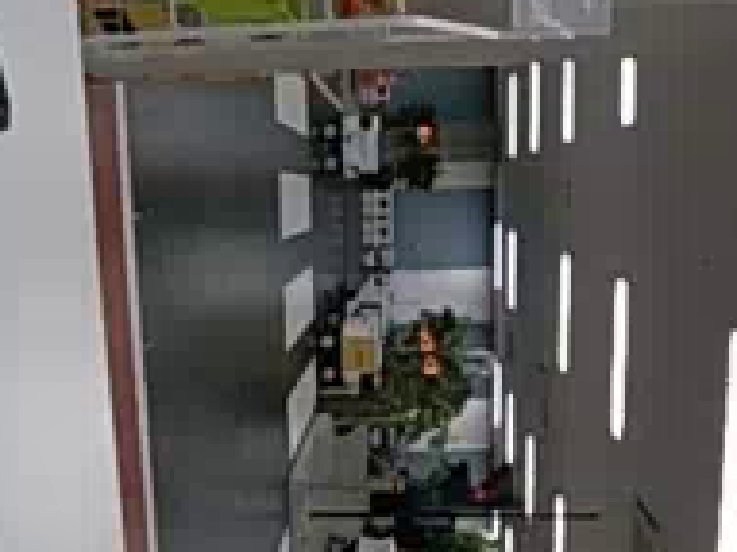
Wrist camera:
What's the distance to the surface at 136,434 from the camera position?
Somewhere near 3.15 metres.

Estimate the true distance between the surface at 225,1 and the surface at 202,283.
About 2.87 metres, straight-line.

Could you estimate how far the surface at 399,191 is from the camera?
That's 7.95 metres.

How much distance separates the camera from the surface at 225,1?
I'd estimate 1.50 metres.

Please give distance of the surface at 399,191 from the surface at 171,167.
Roughly 4.33 metres.

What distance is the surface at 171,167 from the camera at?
Approximately 3.80 metres.

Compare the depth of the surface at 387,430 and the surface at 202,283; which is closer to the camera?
The surface at 202,283 is the nearer one.

